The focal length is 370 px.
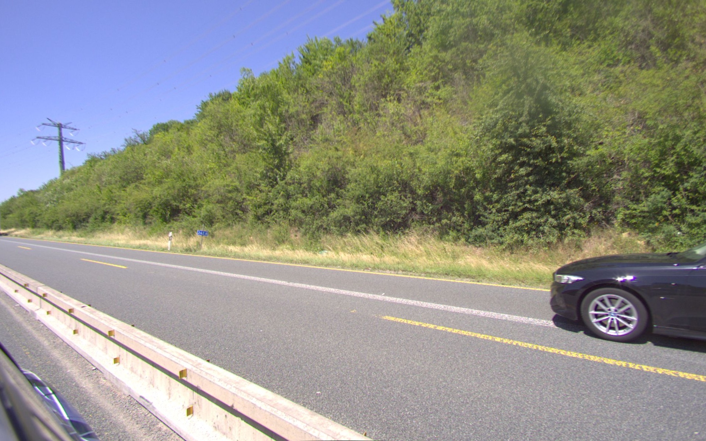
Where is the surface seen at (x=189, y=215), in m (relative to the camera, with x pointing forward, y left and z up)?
(26.61, 11.44, 0.30)

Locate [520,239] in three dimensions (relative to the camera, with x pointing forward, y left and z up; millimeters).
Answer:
(11136, -5242, -611)

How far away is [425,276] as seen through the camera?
977cm

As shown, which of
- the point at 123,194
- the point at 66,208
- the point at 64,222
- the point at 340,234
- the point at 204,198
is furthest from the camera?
the point at 64,222

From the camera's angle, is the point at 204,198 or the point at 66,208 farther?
the point at 66,208

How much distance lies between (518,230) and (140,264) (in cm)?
1347

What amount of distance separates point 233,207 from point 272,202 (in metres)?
3.93

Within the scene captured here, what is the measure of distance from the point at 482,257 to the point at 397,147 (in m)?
6.85

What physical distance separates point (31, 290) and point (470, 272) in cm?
917

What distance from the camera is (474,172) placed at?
1289 cm

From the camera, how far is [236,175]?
92.9ft

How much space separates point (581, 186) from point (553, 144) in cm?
189

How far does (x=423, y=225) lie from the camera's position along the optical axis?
14.1 meters

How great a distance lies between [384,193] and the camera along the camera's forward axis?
49.1ft

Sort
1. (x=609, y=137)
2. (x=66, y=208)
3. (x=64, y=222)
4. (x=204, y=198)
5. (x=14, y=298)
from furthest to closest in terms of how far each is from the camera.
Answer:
(x=64, y=222) > (x=66, y=208) > (x=204, y=198) > (x=609, y=137) > (x=14, y=298)

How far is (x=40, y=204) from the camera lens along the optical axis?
63.6 meters

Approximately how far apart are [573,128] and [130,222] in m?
33.7

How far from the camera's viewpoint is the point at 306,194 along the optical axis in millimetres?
18692

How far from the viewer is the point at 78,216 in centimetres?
4343

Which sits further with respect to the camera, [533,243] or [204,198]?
[204,198]

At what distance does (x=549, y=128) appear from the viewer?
34.4 feet

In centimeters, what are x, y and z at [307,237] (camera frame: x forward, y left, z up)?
(1740, 191, -87)

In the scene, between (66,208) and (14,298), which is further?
(66,208)
